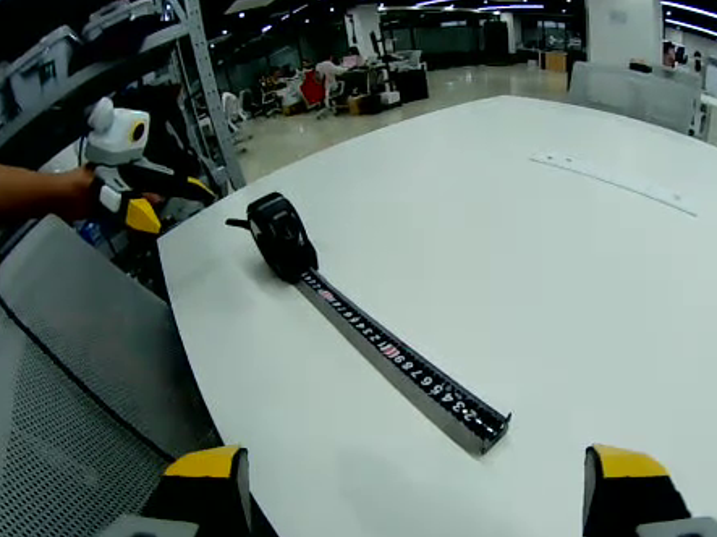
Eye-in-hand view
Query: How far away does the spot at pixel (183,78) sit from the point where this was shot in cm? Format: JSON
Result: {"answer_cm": 125}
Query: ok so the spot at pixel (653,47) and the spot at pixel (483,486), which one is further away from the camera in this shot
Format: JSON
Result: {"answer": "spot at pixel (653,47)"}
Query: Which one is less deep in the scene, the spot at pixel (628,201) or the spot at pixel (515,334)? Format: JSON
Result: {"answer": "spot at pixel (515,334)"}
